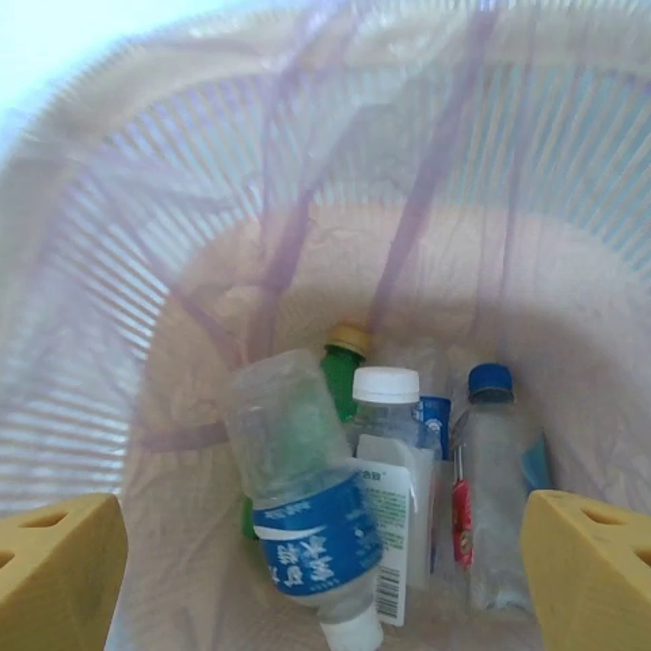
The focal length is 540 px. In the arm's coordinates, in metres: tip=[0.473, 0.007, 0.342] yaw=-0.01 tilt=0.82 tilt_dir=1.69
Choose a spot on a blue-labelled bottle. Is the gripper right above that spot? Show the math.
Blue-labelled bottle: at (293, 475)
Going straight down, the gripper lands at: (377, 521)
Offset right in the image ≈ -0.041 m
Offset up in the image ≈ 0.023 m
Image right, in the arm's axes = (cos(yaw), sin(yaw)) = (cos(-0.01), sin(-0.01)) = (1.000, -0.010)
Image up, in the arm's axes = (-sin(yaw), cos(yaw)) = (0.010, 1.000)
Move = offset right * image right + offset up * image up = -0.041 * (1.000, -0.010) + 0.023 * (0.010, 1.000) = (-0.041, 0.023) m
Goal = tip + move = (0.473, 0.007) + (-0.041, 0.023) = (0.432, 0.030) m
Length of the move = sqrt((-0.041)^2 + 0.023^2) = 0.047 m
Lined up (within 0.02 m)? 0.047 >= 0.02, so no
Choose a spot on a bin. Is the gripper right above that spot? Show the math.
Bin: at (63, 271)
Going straight down, the gripper lands at: (377, 521)
Offset right in the image ≈ -0.095 m
Offset up in the image ≈ 0.079 m
Image right, in the arm's axes = (cos(yaw), sin(yaw)) = (cos(-0.01), sin(-0.01)) = (1.000, -0.010)
Image up, in the arm's axes = (-sin(yaw), cos(yaw)) = (0.010, 1.000)
Move = offset right * image right + offset up * image up = -0.095 * (1.000, -0.010) + 0.079 * (0.010, 1.000) = (-0.094, 0.080) m
Goal = tip + move = (0.473, 0.007) + (-0.094, 0.080) = (0.379, 0.087) m
Length of the move = sqrt((-0.094)^2 + 0.080^2) = 0.123 m
Lined up (within 0.02 m)? 0.123 >= 0.02, so no
